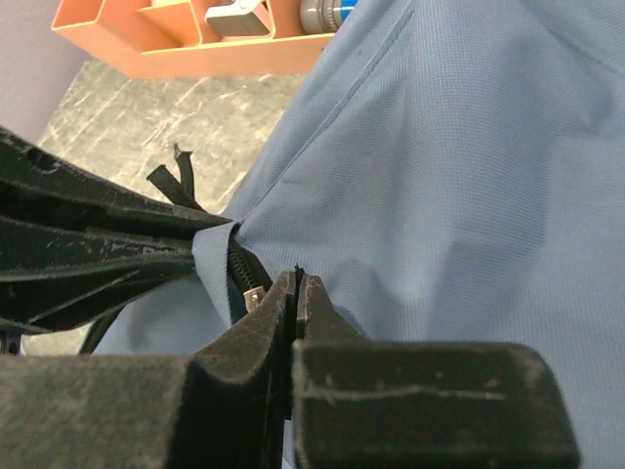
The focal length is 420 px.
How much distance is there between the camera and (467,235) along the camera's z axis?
15.6cm

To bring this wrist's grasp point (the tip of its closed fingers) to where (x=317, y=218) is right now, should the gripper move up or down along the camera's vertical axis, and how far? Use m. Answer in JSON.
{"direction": "up", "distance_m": 0.025}

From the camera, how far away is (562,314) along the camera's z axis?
0.499 feet

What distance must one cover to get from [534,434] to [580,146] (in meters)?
0.17

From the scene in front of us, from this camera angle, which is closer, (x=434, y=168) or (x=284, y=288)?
(x=284, y=288)

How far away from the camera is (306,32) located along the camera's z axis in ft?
1.07

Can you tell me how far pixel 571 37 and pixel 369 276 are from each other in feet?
0.42

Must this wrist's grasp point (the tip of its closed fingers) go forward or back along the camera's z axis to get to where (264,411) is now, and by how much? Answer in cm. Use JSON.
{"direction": "back", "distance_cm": 9.6}

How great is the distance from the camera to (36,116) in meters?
0.56

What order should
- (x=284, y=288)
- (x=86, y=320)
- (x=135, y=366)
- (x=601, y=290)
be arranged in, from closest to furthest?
(x=135, y=366) → (x=284, y=288) → (x=601, y=290) → (x=86, y=320)

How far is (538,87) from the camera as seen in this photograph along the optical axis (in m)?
0.17

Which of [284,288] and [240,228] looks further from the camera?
[240,228]

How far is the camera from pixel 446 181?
6.22 inches

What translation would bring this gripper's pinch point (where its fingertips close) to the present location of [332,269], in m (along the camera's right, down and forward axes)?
(0.011, -0.004, 0.021)

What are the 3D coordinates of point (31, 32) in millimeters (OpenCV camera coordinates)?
(-343, -246, 516)

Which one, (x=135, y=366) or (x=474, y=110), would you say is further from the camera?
(x=474, y=110)

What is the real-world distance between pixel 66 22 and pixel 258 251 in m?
0.39

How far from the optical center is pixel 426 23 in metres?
0.17

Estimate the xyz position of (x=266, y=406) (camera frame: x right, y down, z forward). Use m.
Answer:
(-0.006, 0.022, 0.054)

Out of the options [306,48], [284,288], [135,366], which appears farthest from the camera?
[306,48]

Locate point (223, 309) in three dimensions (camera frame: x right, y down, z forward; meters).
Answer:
(-0.033, 0.027, 0.156)

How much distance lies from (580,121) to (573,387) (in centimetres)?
10.2

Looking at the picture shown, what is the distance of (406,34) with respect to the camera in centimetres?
17.8

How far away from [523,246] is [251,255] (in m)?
0.10

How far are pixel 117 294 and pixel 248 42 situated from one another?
0.737 feet

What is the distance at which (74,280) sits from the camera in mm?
158

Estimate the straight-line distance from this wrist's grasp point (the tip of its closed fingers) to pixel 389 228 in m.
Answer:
0.04
